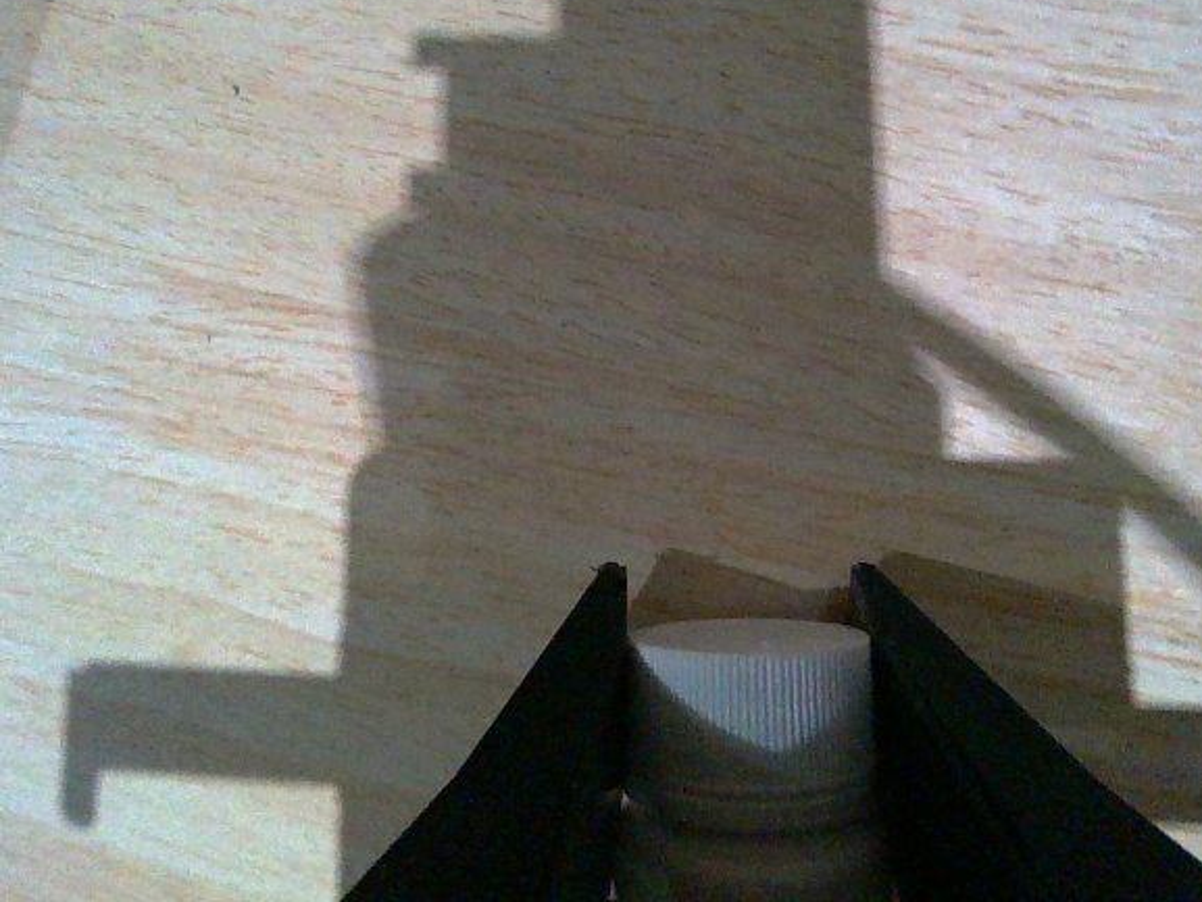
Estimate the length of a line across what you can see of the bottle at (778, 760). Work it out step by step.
Actual span ~ 2.5 cm
Edge pixels: (630, 760), (871, 760)
Span in the image = 871 - 630 = 241 px
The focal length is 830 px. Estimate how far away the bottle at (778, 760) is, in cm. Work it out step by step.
Depth = focal length * actual span / span in the image = 830 * 2.5 / 241 = 8.6 cm
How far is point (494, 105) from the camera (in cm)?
11.9
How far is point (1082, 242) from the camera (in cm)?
10.7
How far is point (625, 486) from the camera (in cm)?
11.0
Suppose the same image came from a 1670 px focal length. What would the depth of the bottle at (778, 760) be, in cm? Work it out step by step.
Depth = focal length * actual span / span in the image = 1670 * 2.5 / 241 = 17.3 cm
